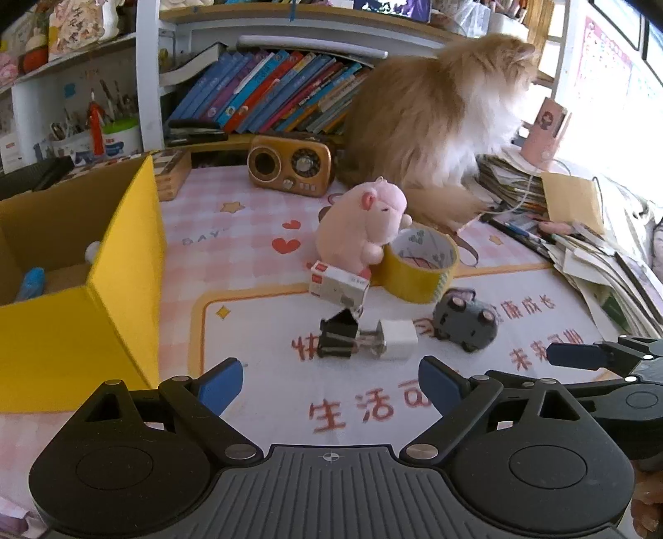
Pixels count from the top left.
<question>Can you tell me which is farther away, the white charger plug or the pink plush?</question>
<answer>pink plush</answer>
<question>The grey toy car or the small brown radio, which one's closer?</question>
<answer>grey toy car</answer>
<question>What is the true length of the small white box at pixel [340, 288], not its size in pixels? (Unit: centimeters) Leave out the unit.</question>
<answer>5.2</answer>
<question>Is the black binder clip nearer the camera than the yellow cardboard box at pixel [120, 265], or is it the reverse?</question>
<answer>yellow cardboard box</answer>
